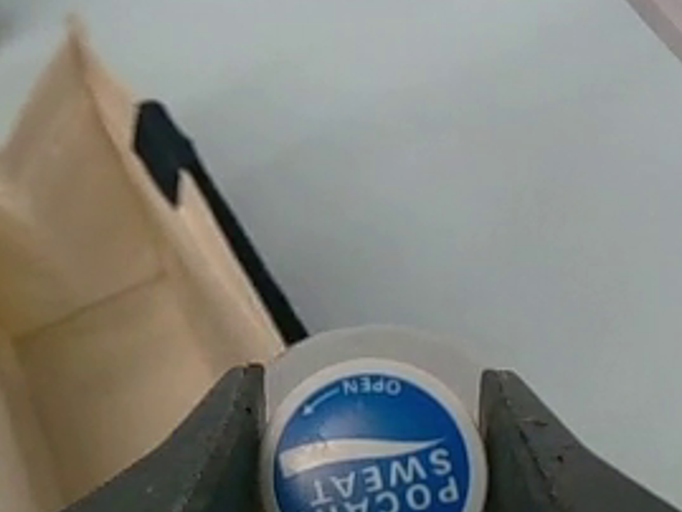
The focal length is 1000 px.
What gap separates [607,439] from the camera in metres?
0.632

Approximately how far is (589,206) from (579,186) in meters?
0.017

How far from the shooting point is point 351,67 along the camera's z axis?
74.3 centimetres

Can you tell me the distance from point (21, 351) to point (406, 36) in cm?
36.0

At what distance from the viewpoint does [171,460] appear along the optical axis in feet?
0.344

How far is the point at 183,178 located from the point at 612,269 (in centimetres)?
36.9

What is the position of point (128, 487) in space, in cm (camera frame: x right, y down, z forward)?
(-2.1, 2.3, 9.7)

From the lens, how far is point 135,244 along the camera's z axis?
60.1 cm

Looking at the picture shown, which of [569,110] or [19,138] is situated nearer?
[19,138]

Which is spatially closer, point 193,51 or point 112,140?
point 112,140

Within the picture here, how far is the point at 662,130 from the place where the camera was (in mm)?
731

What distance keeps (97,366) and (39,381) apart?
37 millimetres

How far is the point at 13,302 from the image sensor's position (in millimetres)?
586

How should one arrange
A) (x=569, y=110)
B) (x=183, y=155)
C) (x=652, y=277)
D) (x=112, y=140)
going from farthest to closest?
(x=569, y=110) → (x=652, y=277) → (x=112, y=140) → (x=183, y=155)

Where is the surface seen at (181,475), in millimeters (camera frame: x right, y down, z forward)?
(-16, 22, 100)

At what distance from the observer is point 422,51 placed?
2.464 ft

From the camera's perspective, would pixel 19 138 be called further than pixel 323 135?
No

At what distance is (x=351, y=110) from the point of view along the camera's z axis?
0.728 m

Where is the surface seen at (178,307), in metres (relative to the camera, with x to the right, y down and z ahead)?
(-0.105, 0.034, 0.648)

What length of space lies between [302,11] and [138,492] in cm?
69.9

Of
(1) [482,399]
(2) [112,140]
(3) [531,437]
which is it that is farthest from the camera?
(2) [112,140]

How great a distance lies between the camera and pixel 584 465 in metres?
0.101

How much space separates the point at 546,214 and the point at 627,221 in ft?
0.192
